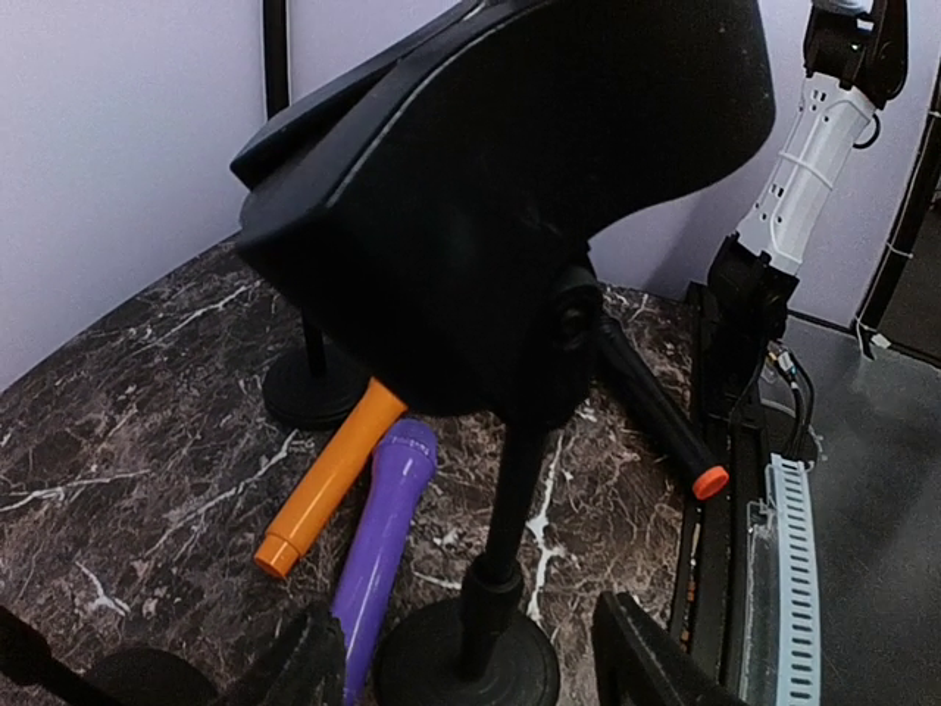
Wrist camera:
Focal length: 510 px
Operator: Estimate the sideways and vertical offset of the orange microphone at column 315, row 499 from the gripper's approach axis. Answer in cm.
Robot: 10.5 to the left, then 14.4 down
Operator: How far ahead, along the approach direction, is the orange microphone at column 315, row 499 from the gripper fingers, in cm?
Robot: 20.5
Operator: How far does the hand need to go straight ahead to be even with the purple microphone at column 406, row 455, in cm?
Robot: 23.4
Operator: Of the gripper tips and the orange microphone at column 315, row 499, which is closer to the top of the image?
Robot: the orange microphone at column 315, row 499
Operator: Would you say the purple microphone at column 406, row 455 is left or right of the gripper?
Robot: left
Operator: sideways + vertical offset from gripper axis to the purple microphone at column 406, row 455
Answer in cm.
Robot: 4.1 to the left, then 12.3 down
